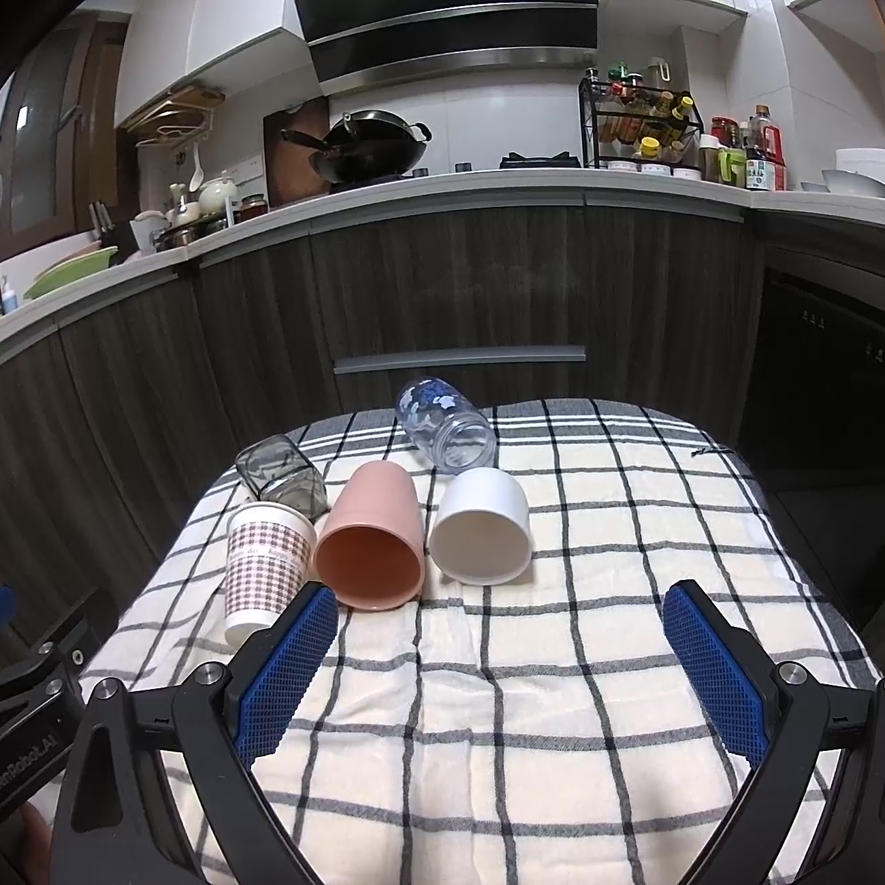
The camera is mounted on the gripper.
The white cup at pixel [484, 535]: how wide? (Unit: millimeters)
61 mm.

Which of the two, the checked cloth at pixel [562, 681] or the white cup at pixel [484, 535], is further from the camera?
The white cup.

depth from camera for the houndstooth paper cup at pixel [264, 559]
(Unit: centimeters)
23.4 cm.

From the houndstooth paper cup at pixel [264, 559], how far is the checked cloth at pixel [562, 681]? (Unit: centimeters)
19.8 cm.

